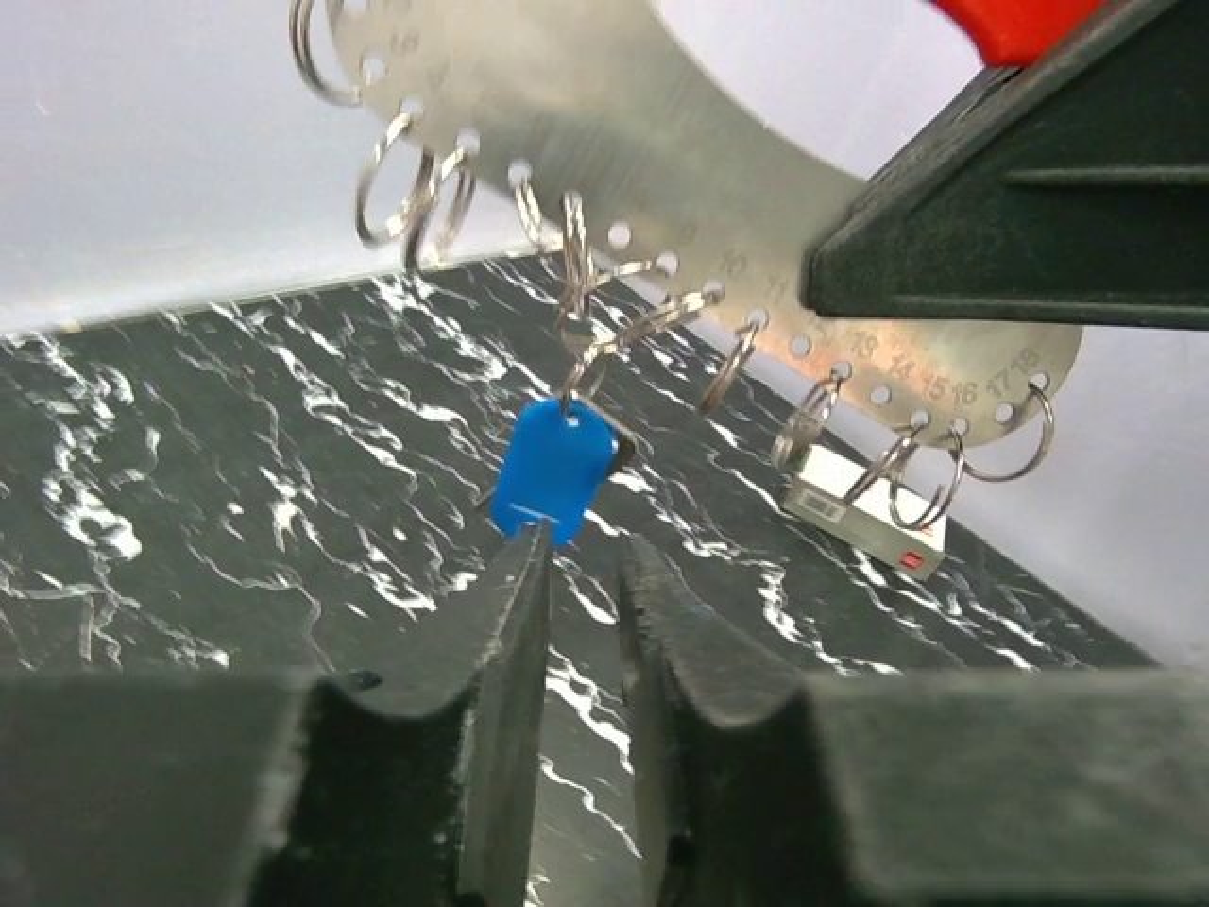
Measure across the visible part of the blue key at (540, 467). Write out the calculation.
True span: about 2.2 cm
Edges: (504, 455), (598, 486)
Span in pixels = sqrt((598 - 504)^2 + (486 - 455)^2) = 99 px
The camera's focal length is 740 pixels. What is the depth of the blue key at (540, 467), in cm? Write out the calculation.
Distance from the camera = focal length * true span / span in pixels = 740 * 2.2 / 99 = 16.4 cm
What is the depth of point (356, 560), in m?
0.409
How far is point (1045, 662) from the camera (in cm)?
51.8
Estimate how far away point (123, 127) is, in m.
0.465
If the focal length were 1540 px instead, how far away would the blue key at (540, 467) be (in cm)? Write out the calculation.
Distance from the camera = focal length * true span / span in pixels = 1540 * 2.2 / 99 = 34.2 cm
